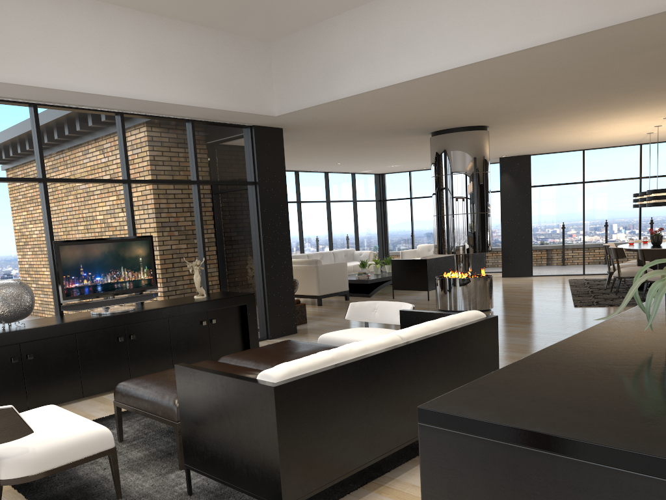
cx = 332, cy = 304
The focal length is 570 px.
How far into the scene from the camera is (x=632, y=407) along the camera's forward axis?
1028 millimetres

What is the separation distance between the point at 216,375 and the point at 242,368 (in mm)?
1273

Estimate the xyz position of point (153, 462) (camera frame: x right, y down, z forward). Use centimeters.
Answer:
(-113, 99, 363)

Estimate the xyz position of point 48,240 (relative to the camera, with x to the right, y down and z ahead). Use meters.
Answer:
(-2.76, -0.62, 5.56)

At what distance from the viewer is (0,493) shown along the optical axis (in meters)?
2.84

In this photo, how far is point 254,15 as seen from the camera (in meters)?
6.02

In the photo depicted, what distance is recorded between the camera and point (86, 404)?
200 inches

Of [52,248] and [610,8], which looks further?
[52,248]

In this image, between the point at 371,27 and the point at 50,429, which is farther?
the point at 371,27

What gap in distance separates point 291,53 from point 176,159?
5.74 feet

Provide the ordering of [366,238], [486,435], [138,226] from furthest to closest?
[366,238] → [138,226] → [486,435]

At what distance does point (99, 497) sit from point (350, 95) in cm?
447

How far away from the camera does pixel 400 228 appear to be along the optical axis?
15.4 meters

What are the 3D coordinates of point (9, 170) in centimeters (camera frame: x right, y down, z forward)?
(-298, -124, 529)

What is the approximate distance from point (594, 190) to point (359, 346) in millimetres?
11309

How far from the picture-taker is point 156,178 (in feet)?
20.9

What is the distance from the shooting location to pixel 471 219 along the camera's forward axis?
8499 mm

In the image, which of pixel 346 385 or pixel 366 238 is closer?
pixel 346 385

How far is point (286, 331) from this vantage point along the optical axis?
7.74 metres

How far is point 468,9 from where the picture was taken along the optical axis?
4899mm

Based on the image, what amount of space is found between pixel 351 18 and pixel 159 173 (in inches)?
103

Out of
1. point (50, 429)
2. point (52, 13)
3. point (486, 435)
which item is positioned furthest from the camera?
point (52, 13)

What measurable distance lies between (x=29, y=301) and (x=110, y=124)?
2.16 metres
